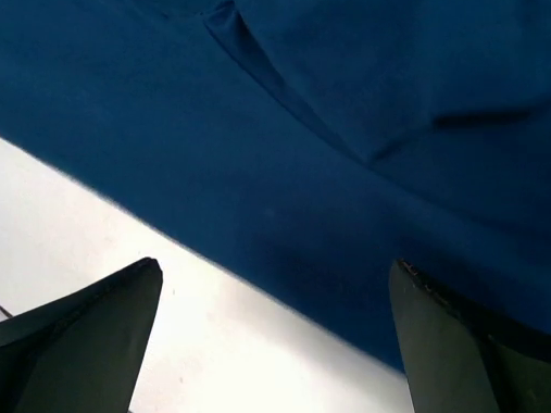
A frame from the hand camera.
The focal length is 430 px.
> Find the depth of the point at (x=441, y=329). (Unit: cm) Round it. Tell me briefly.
10 cm or so.
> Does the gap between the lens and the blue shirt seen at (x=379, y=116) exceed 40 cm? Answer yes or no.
No.
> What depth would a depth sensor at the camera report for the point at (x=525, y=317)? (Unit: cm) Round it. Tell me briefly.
Estimated at 17 cm.
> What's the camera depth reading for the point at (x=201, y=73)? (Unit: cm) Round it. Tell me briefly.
21 cm from the camera.
